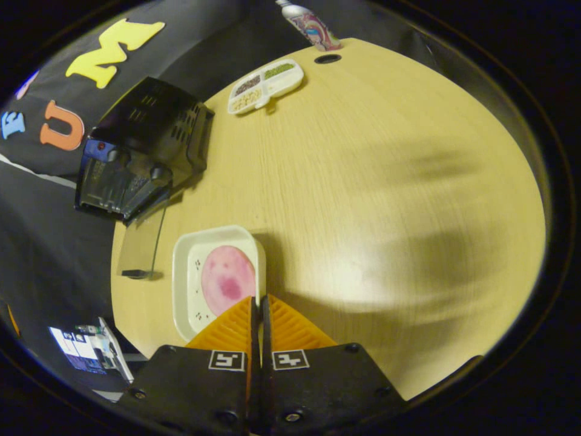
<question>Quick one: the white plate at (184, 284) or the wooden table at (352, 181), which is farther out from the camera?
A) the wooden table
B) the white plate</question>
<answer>B</answer>
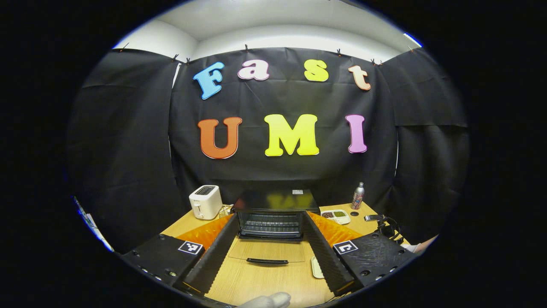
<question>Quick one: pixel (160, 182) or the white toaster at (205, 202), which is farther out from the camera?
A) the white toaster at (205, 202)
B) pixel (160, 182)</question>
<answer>B</answer>
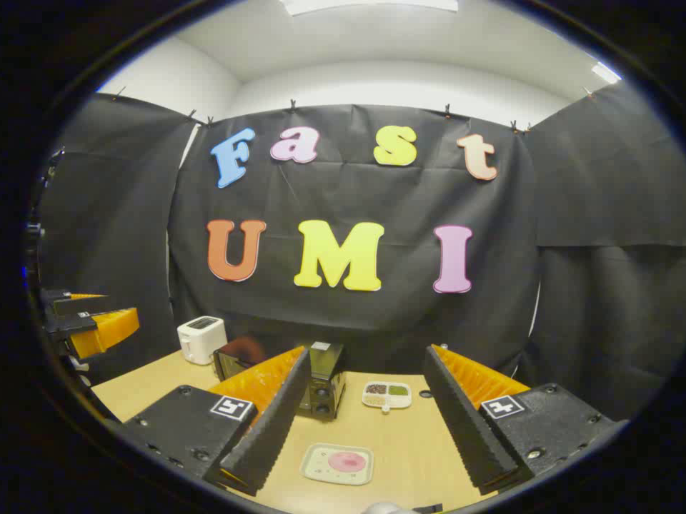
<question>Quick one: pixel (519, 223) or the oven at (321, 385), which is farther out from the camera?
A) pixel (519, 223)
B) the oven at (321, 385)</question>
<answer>A</answer>
